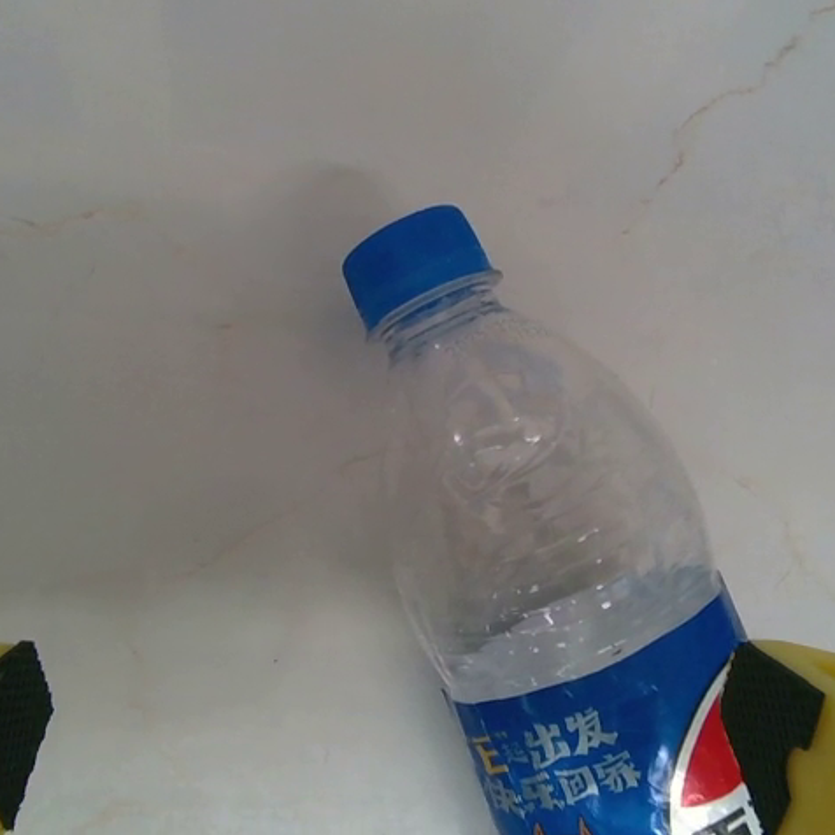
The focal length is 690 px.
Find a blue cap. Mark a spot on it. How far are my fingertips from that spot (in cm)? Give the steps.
Where the fingertips would meet: pixel (380, 676), depth ≈ 9.4 cm
Blue cap: pixel (428, 249), depth ≈ 13.9 cm
Ahead = object depth - fingertip depth = 13.9 - 9.4 = 4.5 cm
Right of the fingertips ≈ 1.0 cm
Down from the fingertips ≈ -6.9 cm
Distance = √(ahead² + right² + down²) = √(4.5² + 1.0² + (-6.9)²) = 8.3 cm
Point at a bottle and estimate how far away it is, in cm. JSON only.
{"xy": [565, 597], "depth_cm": 12.7}
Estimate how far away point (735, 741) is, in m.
0.092
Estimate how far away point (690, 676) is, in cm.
12.5
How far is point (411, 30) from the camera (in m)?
0.192
